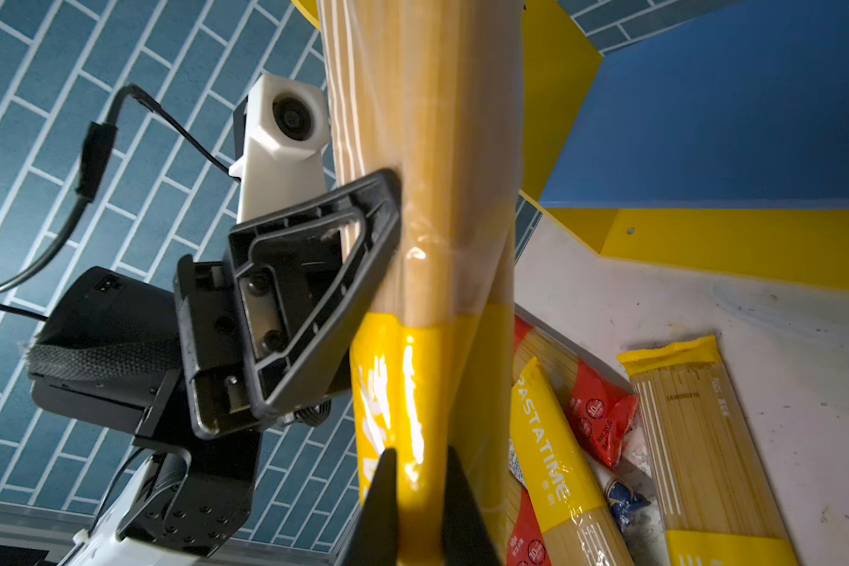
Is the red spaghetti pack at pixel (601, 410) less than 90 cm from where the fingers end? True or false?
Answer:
true
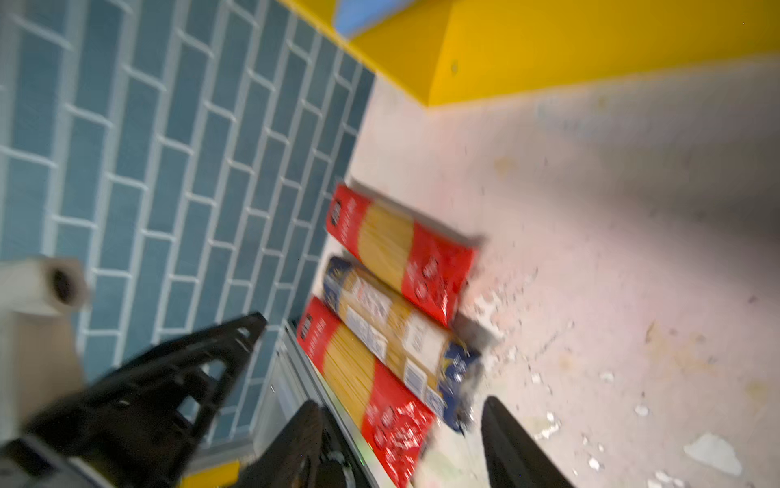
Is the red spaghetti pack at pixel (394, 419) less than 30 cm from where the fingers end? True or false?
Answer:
true
